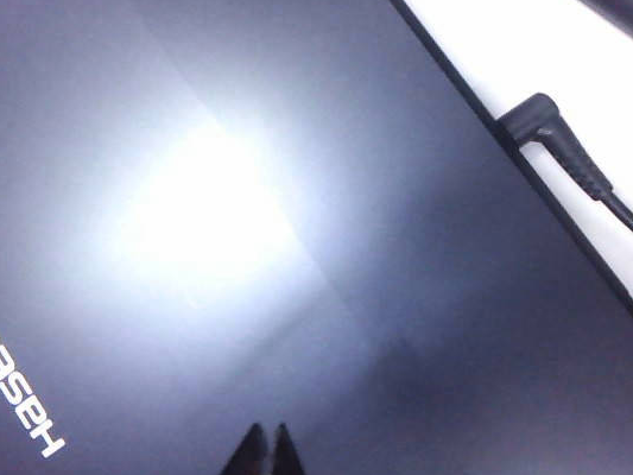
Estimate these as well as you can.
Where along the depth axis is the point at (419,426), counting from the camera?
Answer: About 15.6 centimetres.
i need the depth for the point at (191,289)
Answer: Roughly 16.6 centimetres.
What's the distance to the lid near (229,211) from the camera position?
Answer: 16.3 centimetres or so.
